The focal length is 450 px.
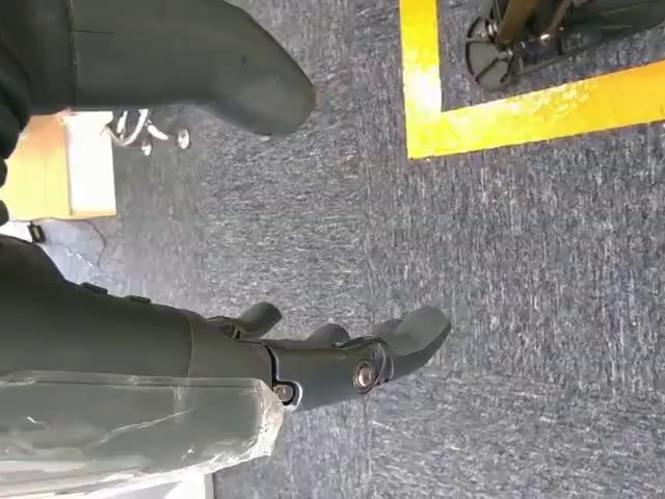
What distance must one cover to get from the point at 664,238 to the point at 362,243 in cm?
45.1

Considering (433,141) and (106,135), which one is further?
(106,135)

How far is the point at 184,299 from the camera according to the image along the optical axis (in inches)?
51.99

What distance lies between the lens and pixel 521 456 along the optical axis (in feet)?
2.135

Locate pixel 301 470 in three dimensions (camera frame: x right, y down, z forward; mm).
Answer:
(-70, 498, 1004)

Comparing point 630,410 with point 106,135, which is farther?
point 106,135

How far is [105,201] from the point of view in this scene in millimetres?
1627

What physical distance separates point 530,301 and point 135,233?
130.0 centimetres

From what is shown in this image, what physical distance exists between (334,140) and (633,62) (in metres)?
0.480

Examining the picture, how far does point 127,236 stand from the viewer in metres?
1.556

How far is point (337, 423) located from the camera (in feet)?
3.008

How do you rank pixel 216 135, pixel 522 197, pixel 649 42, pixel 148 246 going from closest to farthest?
pixel 649 42 < pixel 522 197 < pixel 216 135 < pixel 148 246

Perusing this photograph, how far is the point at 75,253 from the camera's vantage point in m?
1.919

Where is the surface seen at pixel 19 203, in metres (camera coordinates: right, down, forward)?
(-1.098, -0.162, 1.539)

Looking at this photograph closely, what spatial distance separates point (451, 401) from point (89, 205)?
1.454 meters

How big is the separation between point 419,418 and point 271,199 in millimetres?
544

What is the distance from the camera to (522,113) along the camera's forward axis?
612 millimetres

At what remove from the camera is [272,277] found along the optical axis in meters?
1.022

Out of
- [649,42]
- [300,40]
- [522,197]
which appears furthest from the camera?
[300,40]

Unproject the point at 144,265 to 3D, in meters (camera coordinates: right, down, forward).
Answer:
(-0.626, 0.054, 1.484)

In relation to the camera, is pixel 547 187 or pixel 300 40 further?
pixel 300 40

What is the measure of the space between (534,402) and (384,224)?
35.9 cm

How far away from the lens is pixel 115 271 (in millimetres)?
1660
